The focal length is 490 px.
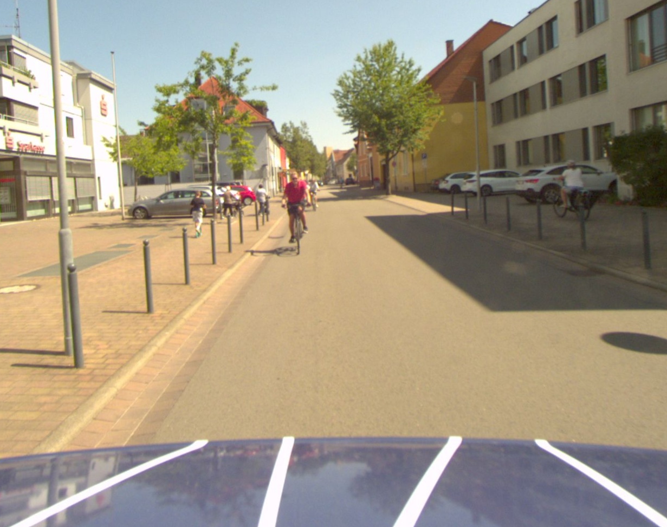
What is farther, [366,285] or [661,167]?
[661,167]

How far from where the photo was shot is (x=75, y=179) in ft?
93.1

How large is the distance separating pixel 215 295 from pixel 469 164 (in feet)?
116

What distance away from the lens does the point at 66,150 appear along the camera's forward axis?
2727cm

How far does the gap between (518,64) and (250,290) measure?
31184mm

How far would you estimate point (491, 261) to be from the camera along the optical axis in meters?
10.3

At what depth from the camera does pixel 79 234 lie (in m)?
17.7

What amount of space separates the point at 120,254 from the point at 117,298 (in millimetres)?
5356

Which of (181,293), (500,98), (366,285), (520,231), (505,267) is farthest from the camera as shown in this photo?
(500,98)

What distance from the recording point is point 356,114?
37.5 metres

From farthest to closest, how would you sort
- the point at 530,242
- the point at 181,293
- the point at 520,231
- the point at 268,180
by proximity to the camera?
1. the point at 268,180
2. the point at 520,231
3. the point at 530,242
4. the point at 181,293

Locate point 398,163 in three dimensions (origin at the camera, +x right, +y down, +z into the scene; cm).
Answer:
(597, -966, 4702)

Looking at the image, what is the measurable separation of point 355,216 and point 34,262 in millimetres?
13039

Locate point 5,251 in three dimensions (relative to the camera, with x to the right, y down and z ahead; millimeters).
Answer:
(-9651, -335, 13702)

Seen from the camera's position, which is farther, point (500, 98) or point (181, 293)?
point (500, 98)

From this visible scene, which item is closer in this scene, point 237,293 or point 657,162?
point 237,293

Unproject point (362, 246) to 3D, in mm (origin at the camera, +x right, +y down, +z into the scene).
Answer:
(658, -464, 12608)

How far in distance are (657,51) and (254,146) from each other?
27.9m

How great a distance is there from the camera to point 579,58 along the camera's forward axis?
2550 cm

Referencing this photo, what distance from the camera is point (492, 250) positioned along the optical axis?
11.5 metres

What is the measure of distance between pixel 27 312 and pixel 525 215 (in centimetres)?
1600

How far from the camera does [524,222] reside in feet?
52.2

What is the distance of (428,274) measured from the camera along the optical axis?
29.4 ft
